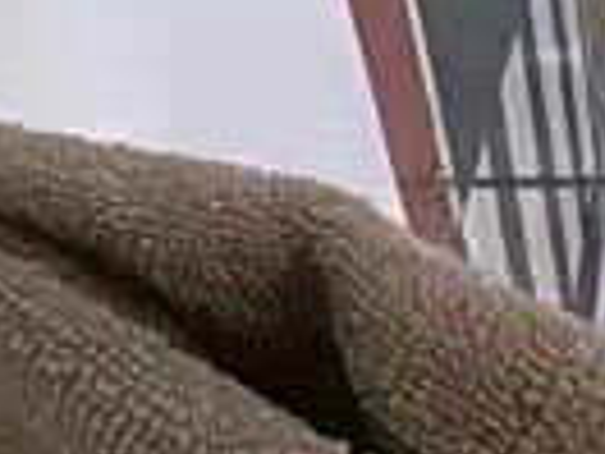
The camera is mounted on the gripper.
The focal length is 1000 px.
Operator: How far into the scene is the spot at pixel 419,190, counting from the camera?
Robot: 3.62 m
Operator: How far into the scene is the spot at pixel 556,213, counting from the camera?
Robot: 6.05 m
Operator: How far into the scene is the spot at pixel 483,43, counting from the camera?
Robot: 4.36 m
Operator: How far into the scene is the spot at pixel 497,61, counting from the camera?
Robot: 4.60 m
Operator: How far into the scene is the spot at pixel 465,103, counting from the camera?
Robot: 4.10 m
